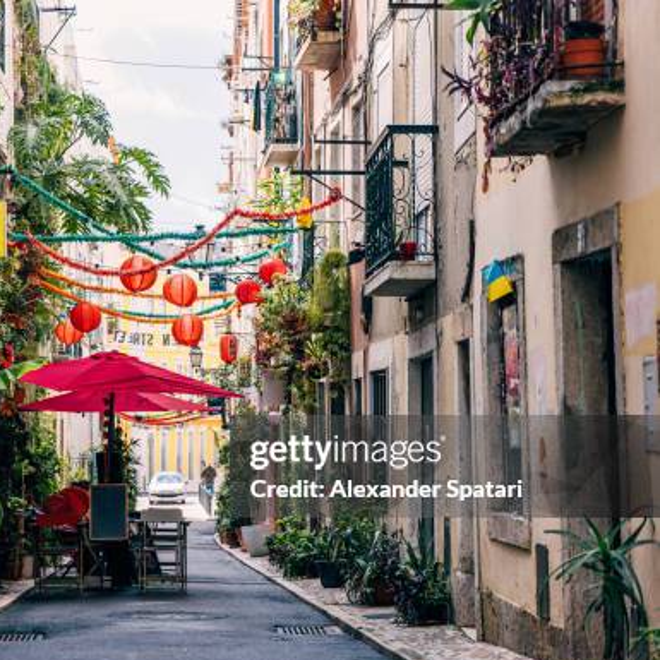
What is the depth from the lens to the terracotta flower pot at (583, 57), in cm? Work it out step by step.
Opposite edges: (562, 57), (605, 57)
Actual span parallel to the image plane ≈ 25.8 cm
Span in the image = 605 - 562 = 43 px
Focal length ≈ 1800 px
Depth = focal length × actual span / span in the image = 1800 × 25.8 / 43 = 1080.0 cm
